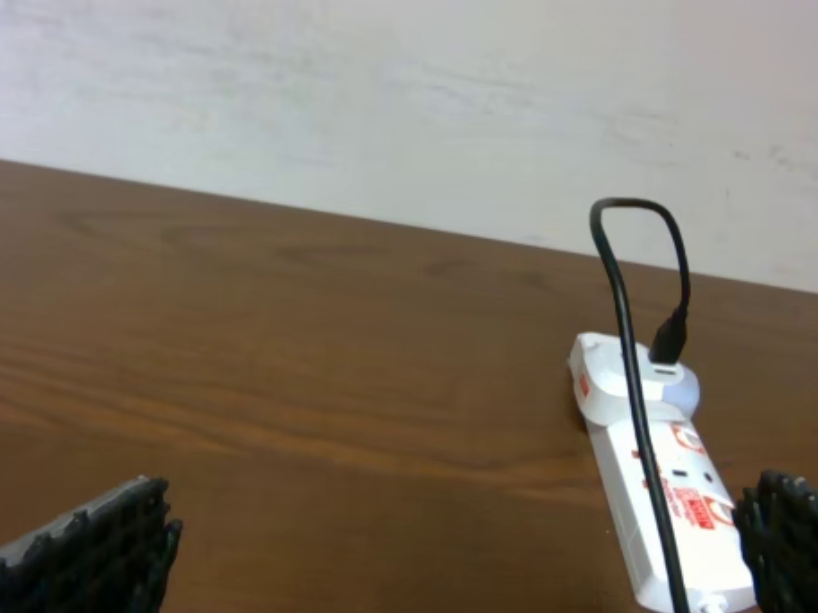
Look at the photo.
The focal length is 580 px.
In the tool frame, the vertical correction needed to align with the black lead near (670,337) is 3in down.
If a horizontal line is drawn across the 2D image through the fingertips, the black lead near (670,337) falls above it.
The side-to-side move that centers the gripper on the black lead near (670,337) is 5in right.
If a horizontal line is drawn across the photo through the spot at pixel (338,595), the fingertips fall above it.
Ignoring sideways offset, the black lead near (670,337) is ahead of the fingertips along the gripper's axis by 10in.
